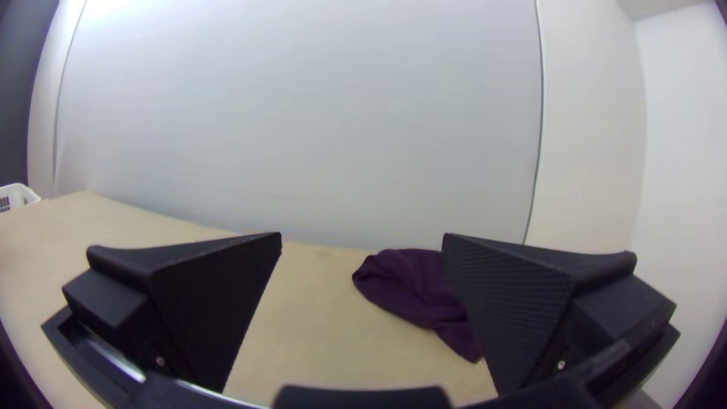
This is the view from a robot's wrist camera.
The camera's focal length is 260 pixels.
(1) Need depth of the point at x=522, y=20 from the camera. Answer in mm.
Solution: Somewhere near 608 mm.
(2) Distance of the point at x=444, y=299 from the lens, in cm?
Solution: Depth: 31.4 cm.
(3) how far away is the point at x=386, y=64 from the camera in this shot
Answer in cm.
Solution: I'd estimate 58.9 cm.
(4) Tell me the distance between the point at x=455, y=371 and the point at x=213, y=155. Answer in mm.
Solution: I'd say 651 mm.
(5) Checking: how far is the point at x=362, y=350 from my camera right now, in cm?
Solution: Maybe 25.0 cm.
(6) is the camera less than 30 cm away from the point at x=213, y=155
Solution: no
